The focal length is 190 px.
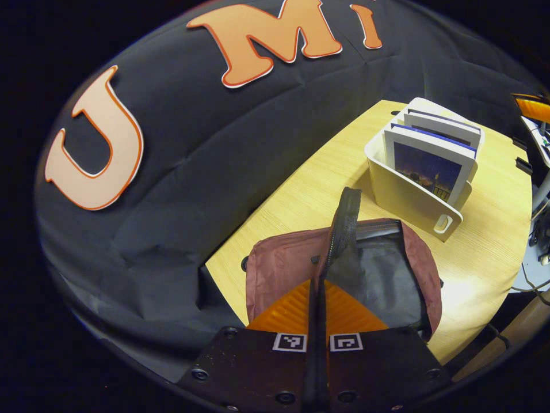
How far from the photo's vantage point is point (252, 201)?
0.577 metres

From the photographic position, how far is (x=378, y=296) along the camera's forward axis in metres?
0.278

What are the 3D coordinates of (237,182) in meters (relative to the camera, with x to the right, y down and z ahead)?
(-0.101, -0.072, 0.479)

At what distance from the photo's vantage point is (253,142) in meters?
0.432

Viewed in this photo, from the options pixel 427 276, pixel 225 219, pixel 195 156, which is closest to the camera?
pixel 427 276

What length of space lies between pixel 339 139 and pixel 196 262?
743 mm

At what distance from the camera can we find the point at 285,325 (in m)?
0.079

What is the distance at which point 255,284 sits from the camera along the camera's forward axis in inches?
14.21

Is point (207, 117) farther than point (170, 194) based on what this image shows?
No

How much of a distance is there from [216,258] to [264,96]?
1.864ft

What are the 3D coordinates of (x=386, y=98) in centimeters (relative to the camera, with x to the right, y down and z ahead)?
(59.3, -71.9, 73.4)

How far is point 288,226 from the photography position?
1.756ft

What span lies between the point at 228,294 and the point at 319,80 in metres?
0.766

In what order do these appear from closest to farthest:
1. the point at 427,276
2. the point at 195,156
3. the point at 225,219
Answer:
1. the point at 427,276
2. the point at 195,156
3. the point at 225,219

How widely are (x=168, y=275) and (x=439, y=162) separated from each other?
71.5 centimetres

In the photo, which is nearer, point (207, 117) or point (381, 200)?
point (207, 117)

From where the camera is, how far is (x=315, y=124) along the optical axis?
53.5 cm

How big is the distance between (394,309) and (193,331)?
1.843 feet

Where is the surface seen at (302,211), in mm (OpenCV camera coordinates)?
(82, 17, 541)

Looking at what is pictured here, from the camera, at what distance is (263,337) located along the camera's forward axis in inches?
2.54

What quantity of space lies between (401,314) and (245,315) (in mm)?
405

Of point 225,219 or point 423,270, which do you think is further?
point 225,219

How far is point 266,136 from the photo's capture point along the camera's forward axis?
0.446 meters
